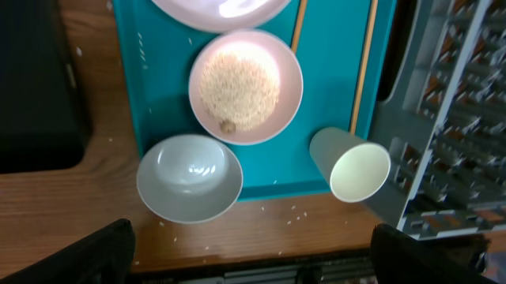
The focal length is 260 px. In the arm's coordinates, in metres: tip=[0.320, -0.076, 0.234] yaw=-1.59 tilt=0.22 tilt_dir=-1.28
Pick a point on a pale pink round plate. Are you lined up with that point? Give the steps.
Pale pink round plate: at (254, 42)
Spot straight below the gripper: (212, 101)
Gap right in the image ≈ 0.045 m
Gap up in the image ≈ 0.063 m
Image right, in the arm's axes = (cos(yaw), sin(yaw)) = (cos(-1.59), sin(-1.59)) = (-0.019, -1.000)
Image up, in the arm's axes = (-sin(yaw), cos(yaw)) = (1.000, -0.019)
Move = gap right · image right + gap up · image up = 0.045 · (-0.019, -1.000) + 0.063 · (1.000, -0.019) = (0.062, -0.046) m
Target = tip + move = (0.320, -0.076) + (0.062, -0.046) = (0.382, -0.122) m
Length of the move = √(0.062² + (-0.046)²) = 0.077 m
Lined up (within 0.02 m)? 0.077 ≥ 0.02, so no
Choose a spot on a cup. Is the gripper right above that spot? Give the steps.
Cup: at (352, 160)
Spot straight below the gripper: (212, 101)
Gap right in the image ≈ 0.150 m
Gap up in the image ≈ -0.061 m
Image right, in the arm's axes = (cos(yaw), sin(yaw)) = (cos(-1.59), sin(-1.59)) = (-0.019, -1.000)
Image up, in the arm's axes = (-sin(yaw), cos(yaw)) = (1.000, -0.019)
Move = gap right · image right + gap up · image up = 0.150 · (-0.019, -1.000) + (-0.061) · (1.000, -0.019) = (-0.064, -0.149) m
Target = tip + move = (0.320, -0.076) + (-0.064, -0.149) = (0.256, -0.225) m
Length of the move = √((-0.064)² + (-0.149)²) = 0.162 m
Lined up (within 0.02 m)? 0.162 ≥ 0.02, so no
